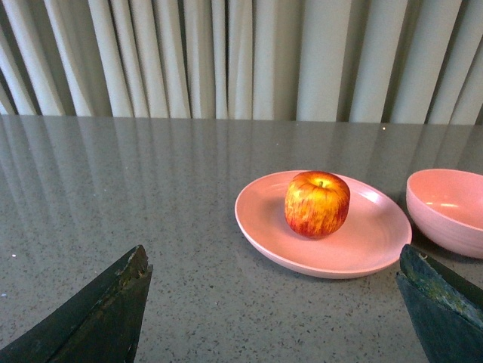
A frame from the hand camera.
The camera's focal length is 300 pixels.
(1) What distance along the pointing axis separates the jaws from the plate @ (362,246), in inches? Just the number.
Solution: 6.8
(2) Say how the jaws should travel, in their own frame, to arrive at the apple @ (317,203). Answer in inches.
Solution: 2.6 right / 3.8 down / 6.8 forward
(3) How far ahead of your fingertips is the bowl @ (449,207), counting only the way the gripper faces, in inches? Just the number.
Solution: 9.4
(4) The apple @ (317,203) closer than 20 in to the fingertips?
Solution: yes
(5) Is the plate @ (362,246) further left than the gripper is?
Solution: no
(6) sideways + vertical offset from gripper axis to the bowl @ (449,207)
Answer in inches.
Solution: 10.2 right / 5.7 down
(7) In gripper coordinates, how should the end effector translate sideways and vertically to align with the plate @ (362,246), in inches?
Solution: 4.8 right / 5.9 down
